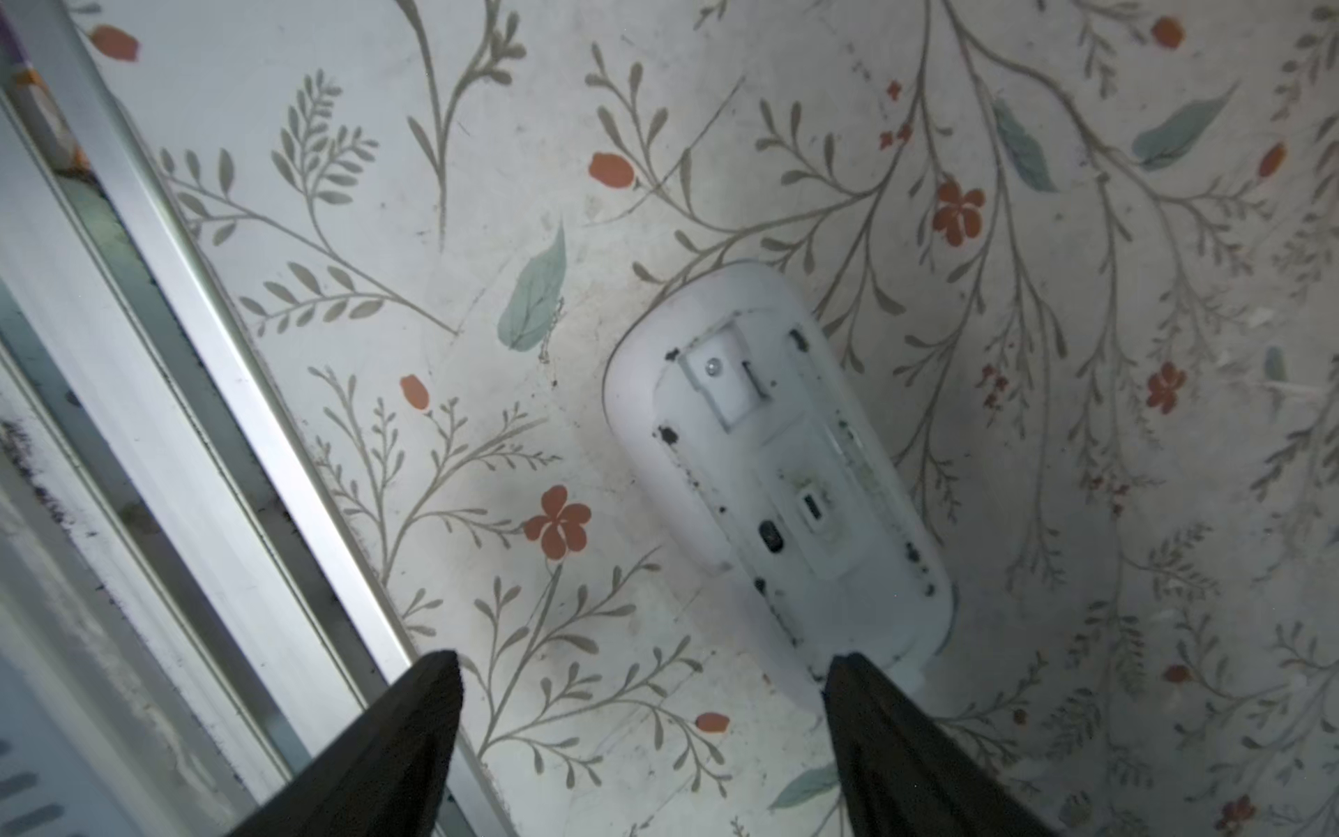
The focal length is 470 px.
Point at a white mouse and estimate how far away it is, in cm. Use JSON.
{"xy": [778, 471], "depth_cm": 10.6}
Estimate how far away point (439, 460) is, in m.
0.123
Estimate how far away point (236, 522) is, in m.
0.122
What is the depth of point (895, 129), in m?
0.119
